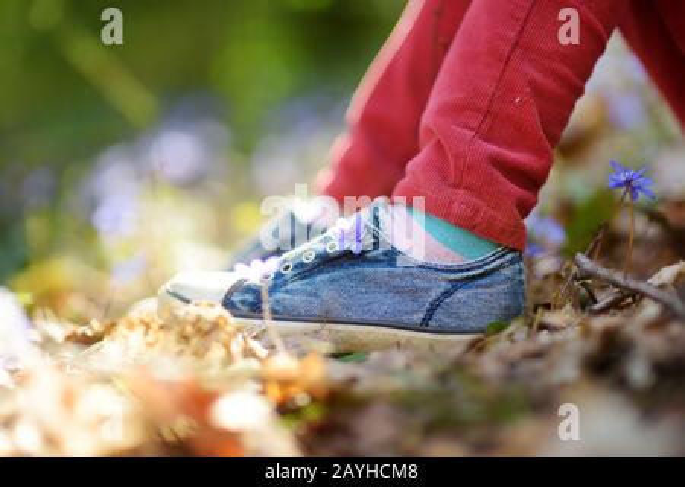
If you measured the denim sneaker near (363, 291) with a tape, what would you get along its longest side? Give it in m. roughly 0.21 metres
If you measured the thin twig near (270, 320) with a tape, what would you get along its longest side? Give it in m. roughly 0.04 metres
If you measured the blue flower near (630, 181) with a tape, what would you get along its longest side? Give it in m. roughly 0.03 metres
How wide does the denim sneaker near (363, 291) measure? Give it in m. roughly 0.08 metres
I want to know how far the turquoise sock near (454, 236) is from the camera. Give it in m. roughly 0.82 metres
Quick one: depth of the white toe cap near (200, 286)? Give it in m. roughly 0.86 metres
